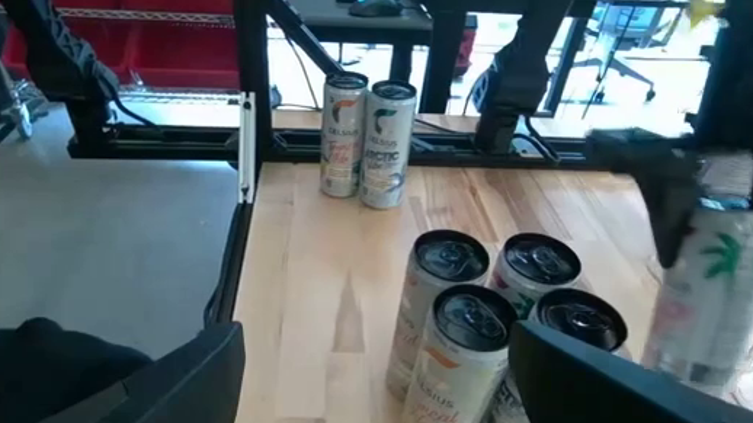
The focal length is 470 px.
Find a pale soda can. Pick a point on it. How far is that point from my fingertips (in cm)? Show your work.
Where the fingertips would meet: pixel (385, 339), depth ≈ 10.9 cm
Pale soda can: pixel (538, 265), depth ≈ 33.0 cm
Ahead = object depth - fingertip depth = 33.0 - 10.9 = 22.1 cm
Right of the fingertips ≈ 12.9 cm
Down from the fingertips ≈ -1.4 cm
Total distance = sqrt(ahead^2 + right^2 + down^2) = sqrt(22.1^2 + 12.9^2 + (-1.4)^2) = 25.6 cm
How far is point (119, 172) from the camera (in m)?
2.202
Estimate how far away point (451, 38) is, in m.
1.076
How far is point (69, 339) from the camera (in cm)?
52.6
